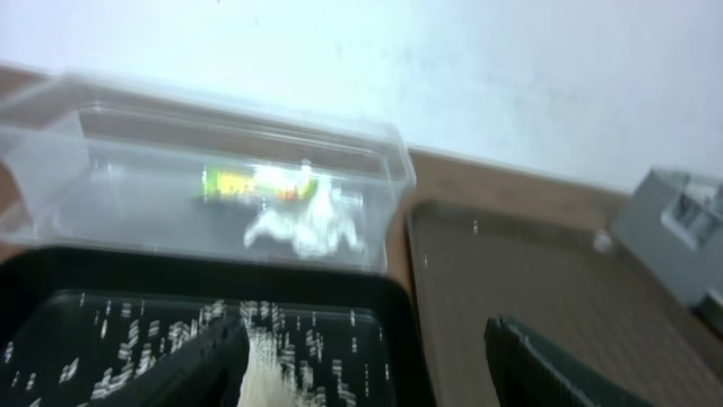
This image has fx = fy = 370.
(1) From the wrist camera, does the black tray located at (53, 278) show up left or right of the gripper?
1: left
2: right
Solution: 1
(2) how far till the fingertips are even with the black tray located at (53, 278)
1: 21.7 cm
2: 34.7 cm
3: 55.5 cm
4: 13.5 cm
Solution: 4
